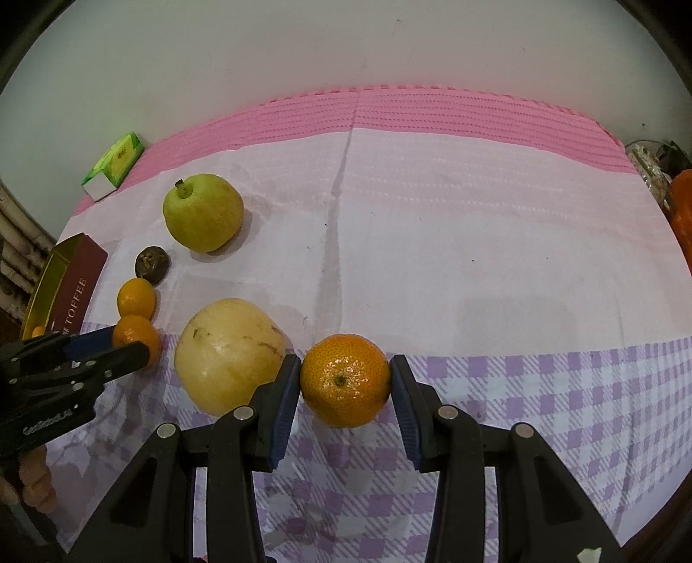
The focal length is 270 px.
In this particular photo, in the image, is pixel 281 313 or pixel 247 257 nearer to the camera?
pixel 281 313

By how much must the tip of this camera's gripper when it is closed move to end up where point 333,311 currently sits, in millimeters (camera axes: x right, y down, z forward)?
(-8, -26, 34)

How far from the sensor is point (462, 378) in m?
0.14

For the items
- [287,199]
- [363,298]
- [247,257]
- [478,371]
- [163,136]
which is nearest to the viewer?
[478,371]

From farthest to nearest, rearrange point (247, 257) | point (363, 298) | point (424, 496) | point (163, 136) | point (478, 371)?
point (163, 136) > point (247, 257) > point (363, 298) > point (478, 371) > point (424, 496)

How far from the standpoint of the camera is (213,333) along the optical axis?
0.386 feet

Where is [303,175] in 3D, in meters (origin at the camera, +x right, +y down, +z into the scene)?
(-0.039, -0.113, 0.234)

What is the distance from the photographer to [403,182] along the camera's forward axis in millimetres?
212

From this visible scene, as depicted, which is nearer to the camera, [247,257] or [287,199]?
[247,257]

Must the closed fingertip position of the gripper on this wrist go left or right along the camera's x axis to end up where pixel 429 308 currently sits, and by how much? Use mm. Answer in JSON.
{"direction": "right", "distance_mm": 51}

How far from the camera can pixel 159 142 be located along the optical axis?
1.268 feet

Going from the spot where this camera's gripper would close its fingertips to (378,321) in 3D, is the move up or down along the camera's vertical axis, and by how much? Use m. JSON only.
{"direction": "up", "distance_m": 0.020}

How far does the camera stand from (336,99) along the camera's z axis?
1.018 ft

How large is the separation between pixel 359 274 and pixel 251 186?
15.7cm

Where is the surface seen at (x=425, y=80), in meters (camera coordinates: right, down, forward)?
(0.123, -0.324, 0.295)

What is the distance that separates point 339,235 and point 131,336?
0.558 ft

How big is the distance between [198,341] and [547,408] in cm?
20.2

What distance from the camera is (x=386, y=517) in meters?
0.10

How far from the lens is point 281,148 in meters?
0.27

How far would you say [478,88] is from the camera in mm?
284

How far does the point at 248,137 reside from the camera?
0.974 ft

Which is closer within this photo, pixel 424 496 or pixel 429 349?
pixel 424 496

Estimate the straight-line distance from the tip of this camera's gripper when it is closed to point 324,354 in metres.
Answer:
0.03

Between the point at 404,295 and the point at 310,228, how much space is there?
0.09 meters

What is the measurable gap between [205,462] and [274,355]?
71 millimetres

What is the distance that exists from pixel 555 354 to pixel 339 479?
0.15 m

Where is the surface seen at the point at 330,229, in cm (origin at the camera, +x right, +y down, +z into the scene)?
(-1.0, -4.7, 19.4)
